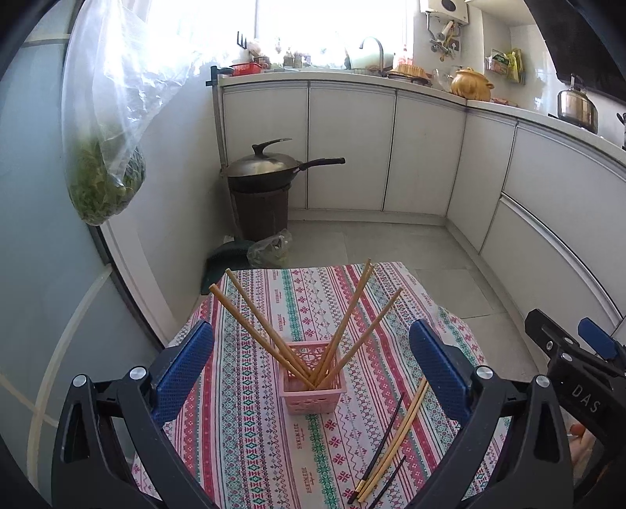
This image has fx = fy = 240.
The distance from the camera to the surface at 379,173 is 111.9 cm.
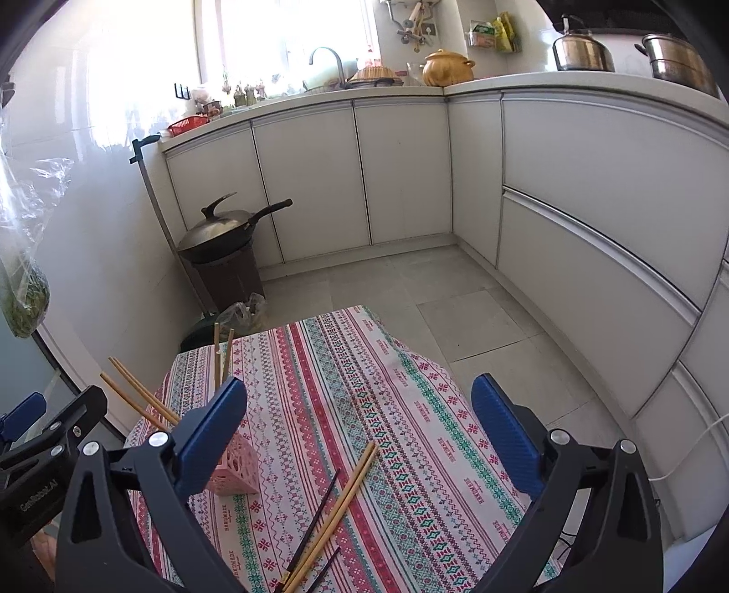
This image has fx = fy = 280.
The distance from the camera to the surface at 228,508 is 26.9 cm.
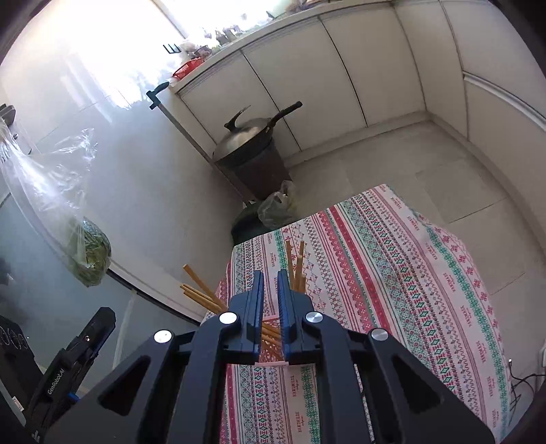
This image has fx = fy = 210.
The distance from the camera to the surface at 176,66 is 91.6 cm.
